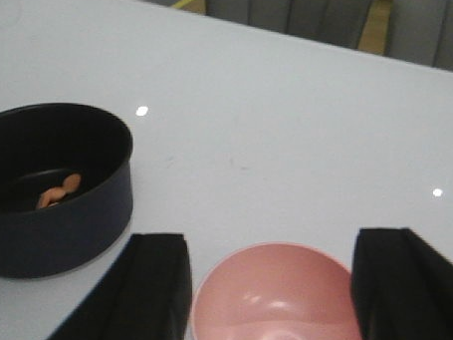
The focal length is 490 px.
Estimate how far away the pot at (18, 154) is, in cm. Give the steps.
Physical size ≈ 17.5 cm
Edges: (38, 105), (38, 276)
Apparent size = 276 - 105 = 171 px
Depth = focal length · physical size / apparent size = 490 · 17.5 / 171 = 50.1 cm
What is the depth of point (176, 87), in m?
0.742
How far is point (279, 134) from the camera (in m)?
0.649
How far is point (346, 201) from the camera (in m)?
0.543
